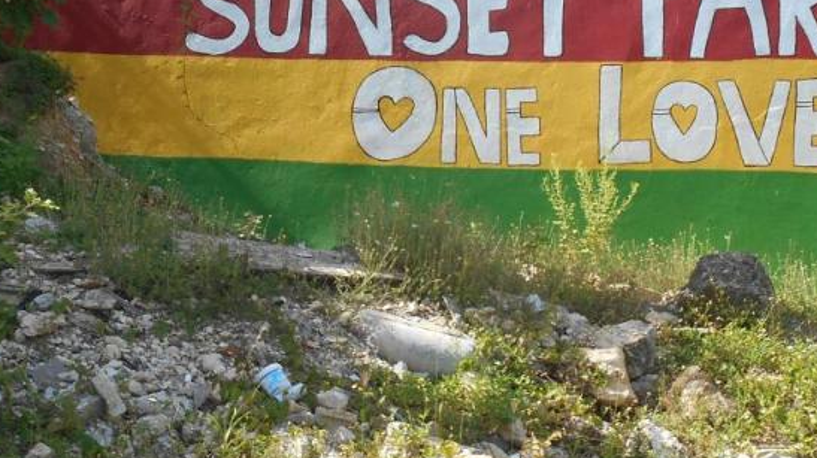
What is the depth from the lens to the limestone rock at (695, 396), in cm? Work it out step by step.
Edges: (683, 369), (727, 413)
True size parallel to the image plane: about 24.7 cm
Size in pixels = sqrt((727 - 683)^2 + (413 - 369)^2) = 62 px
Focal length: about 1420 px
Distance from the camera = focal length * true size / size in pixels = 1420 * 24.7 / 62 = 565.7 cm
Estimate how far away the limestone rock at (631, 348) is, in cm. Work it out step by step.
Edges: (589, 346), (657, 345)
True size parallel to the image plane: about 28.4 cm
Size in pixels = sqrt((657 - 589)^2 + (346 - 345)^2) = 68 px
Distance from the camera = focal length * true size / size in pixels = 1420 * 28.4 / 68 = 593.1 cm
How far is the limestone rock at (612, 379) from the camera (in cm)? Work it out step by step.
Edges: (599, 347), (618, 406)
True size parallel to the image plane: about 24.9 cm
Size in pixels = sqrt((618 - 599)^2 + (406 - 347)^2) = 62 px
Distance from the camera = focal length * true size / size in pixels = 1420 * 24.9 / 62 = 570.3 cm
